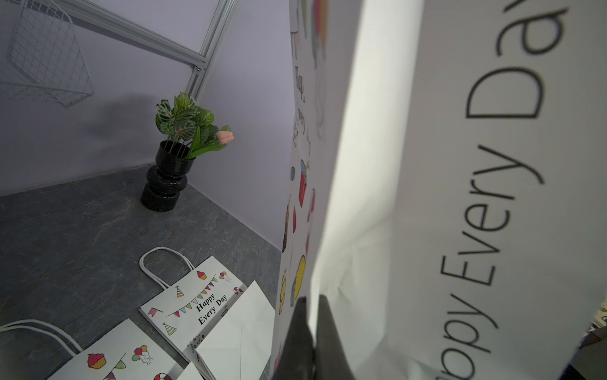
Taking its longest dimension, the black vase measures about 19.6 centimetres.
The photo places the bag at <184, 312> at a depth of 45.7 centimetres.
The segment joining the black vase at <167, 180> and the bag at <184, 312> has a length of 33.1 centimetres.
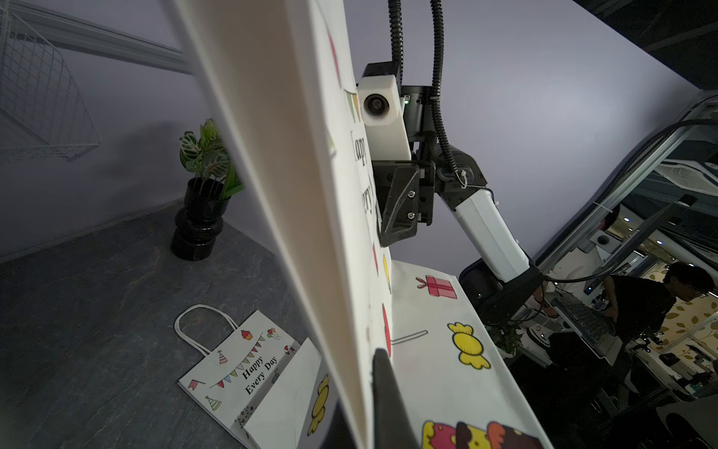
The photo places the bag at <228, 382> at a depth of 47.0 centimetres.
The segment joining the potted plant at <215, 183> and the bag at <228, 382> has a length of 40.5 centimetres.
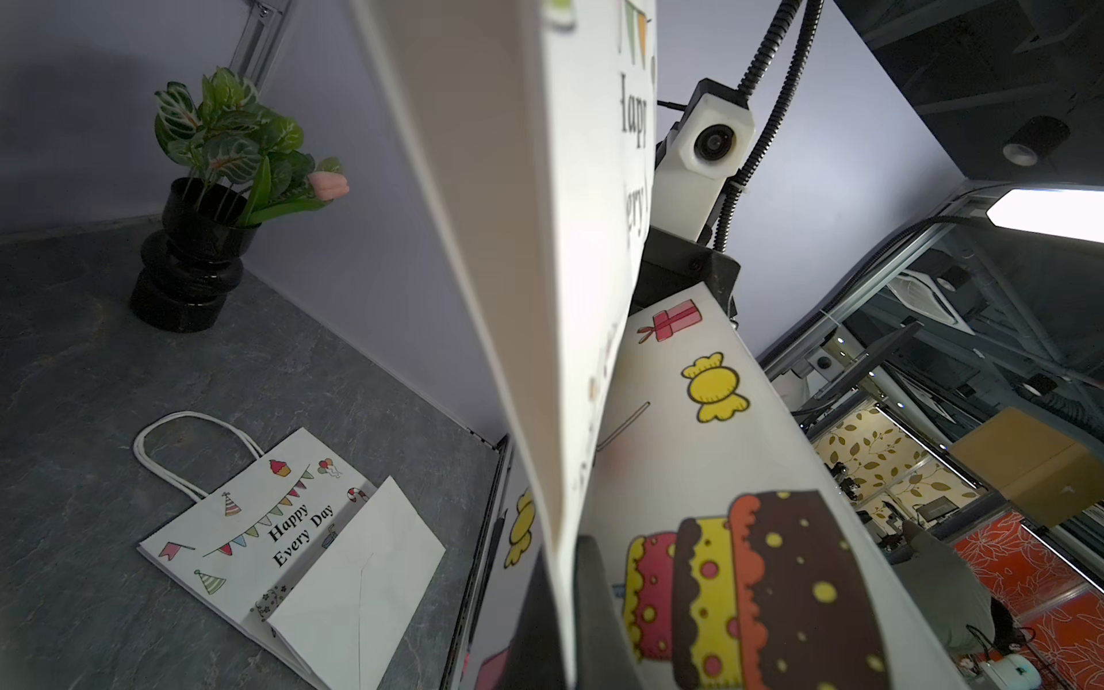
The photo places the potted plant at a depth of 47.1 centimetres.
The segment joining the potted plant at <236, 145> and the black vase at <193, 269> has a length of 16.1 centimetres.
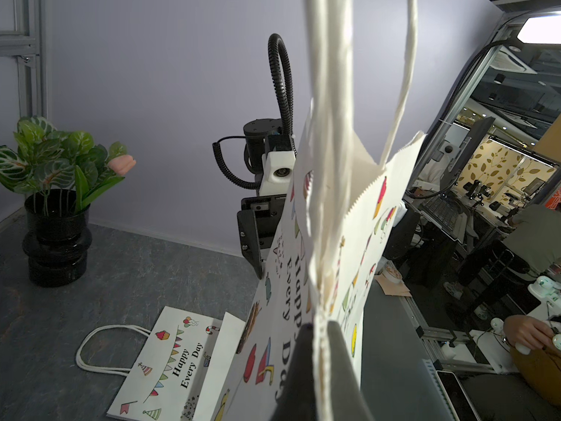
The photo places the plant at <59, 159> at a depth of 46.1 centimetres.
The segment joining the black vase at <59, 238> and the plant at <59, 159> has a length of 15.0 centimetres.
